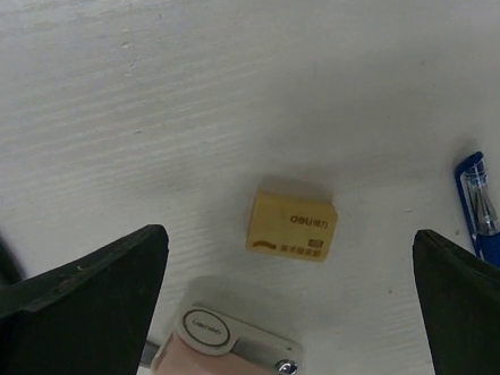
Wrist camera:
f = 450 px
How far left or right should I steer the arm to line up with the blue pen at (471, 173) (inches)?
It comes to 2.8 inches right.
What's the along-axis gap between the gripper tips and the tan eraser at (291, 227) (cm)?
1.4 centimeters.
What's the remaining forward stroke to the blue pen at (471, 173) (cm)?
About 3.4 centimeters, forward only.
